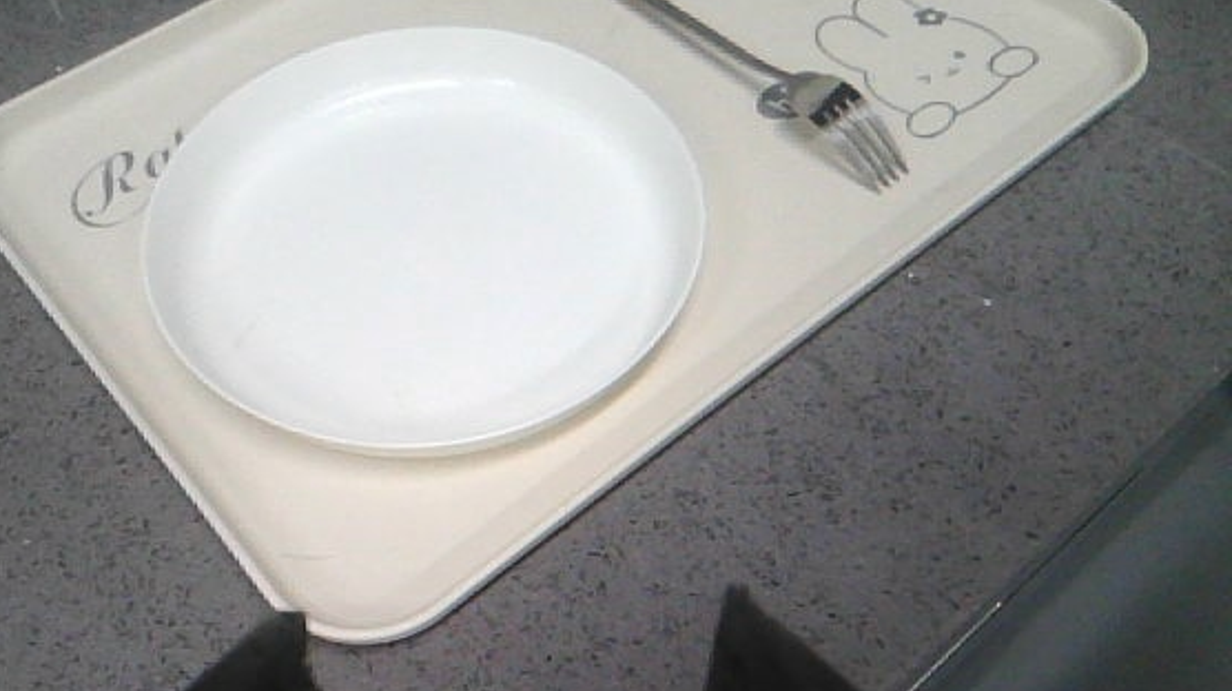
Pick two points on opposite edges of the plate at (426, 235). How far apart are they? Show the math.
True span ≈ 18.2 cm
Edges: (145, 241), (701, 241)
Span in the image = 701 - 145 = 556 px
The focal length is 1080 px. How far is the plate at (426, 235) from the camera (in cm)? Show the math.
Distance from the camera = focal length * true span / span in the image = 1080 * 18.2 / 556 = 35.4 cm
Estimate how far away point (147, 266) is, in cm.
34.9
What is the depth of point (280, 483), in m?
0.326
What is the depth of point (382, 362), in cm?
34.7
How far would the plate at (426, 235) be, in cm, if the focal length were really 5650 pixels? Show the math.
Distance from the camera = focal length * true span / span in the image = 5650 * 18.2 / 556 = 184.9 cm
